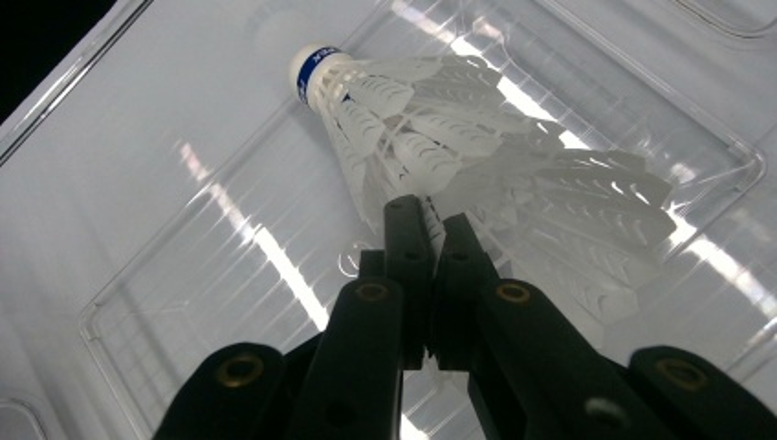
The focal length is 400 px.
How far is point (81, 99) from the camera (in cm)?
21.9
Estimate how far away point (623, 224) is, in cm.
13.0
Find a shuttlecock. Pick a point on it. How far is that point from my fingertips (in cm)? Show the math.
Where the fingertips would meet: at (419, 243), depth: about 11.2 cm
Shuttlecock: at (570, 220), depth: about 13.3 cm
Ahead = object depth - fingertip depth = 13.3 - 11.2 = 2.1 cm
Right of the fingertips: about 5.2 cm
Down from the fingertips: about -0.6 cm
Total distance = sqrt(ahead^2 + right^2 + down^2) = sqrt(2.1^2 + 5.2^2 + (-0.6)^2) = 5.6 cm
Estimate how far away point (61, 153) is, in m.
0.217
